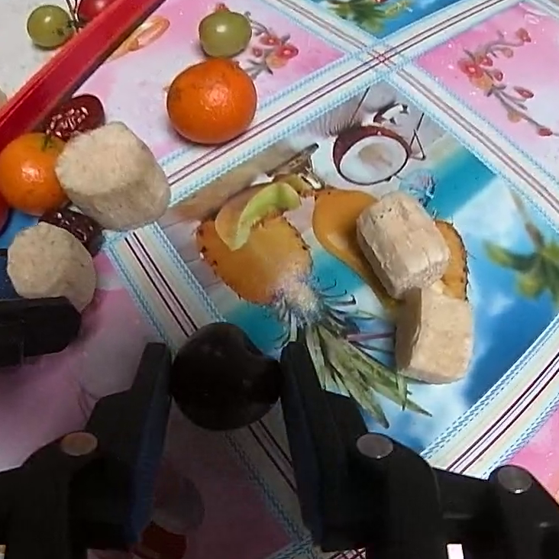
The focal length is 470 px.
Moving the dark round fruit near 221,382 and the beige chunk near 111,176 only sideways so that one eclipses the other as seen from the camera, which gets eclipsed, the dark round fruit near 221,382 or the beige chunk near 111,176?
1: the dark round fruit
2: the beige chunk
2
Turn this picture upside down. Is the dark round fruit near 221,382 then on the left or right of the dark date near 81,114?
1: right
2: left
2
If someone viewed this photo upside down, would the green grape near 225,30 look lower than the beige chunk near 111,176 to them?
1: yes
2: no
1
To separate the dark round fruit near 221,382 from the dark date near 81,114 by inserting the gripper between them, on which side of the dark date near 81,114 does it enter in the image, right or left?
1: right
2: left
1
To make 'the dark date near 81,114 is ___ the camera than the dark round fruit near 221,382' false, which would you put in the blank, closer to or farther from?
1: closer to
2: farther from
1
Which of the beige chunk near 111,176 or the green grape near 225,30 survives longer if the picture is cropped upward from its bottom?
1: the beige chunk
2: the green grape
2
